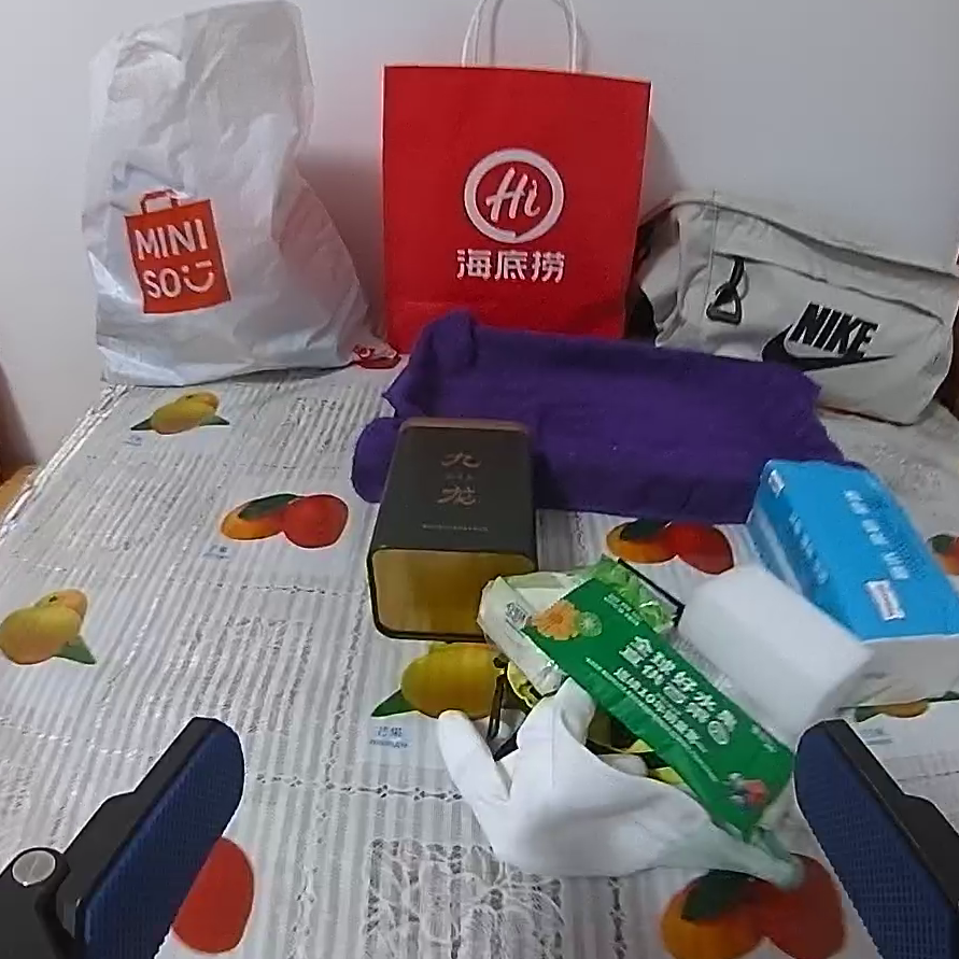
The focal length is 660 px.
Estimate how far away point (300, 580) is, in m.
0.363
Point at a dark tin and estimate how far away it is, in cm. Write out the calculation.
Location: (451, 526)
Edges: (373, 529), (536, 533)
Size in the image = sqrt((536 - 373)^2 + (533 - 529)^2) = 163 px
True size: about 7.8 cm
Distance from the camera = focal length * true size / size in the image = 660 * 7.8 / 163 = 31.6 cm
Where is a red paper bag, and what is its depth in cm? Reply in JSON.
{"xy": [516, 201], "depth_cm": 52.0}
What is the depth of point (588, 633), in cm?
26.7
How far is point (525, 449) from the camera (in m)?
0.371
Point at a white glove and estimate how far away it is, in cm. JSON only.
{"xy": [586, 801], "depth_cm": 21.5}
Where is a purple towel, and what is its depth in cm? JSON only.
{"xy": [618, 413], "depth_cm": 53.4}
